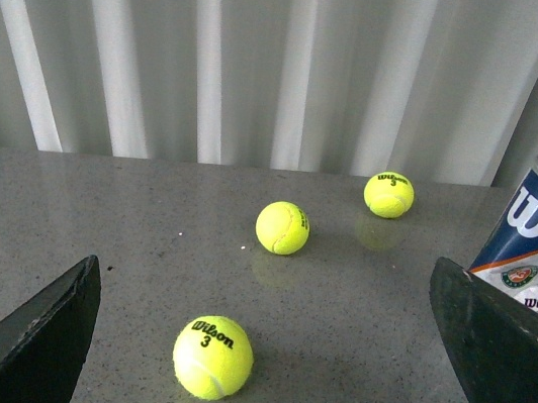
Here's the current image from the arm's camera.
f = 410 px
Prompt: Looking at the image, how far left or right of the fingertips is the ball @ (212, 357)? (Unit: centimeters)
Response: Looks like 1.9 cm left.

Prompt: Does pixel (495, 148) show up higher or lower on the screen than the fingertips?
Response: In the photo, pixel (495, 148) appears higher than the fingertips.

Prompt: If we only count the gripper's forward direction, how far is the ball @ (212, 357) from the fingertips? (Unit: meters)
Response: 0.136 m.

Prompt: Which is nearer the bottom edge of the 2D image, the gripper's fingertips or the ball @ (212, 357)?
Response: The ball @ (212, 357) is closer to the bottom edge than the gripper's fingertips.

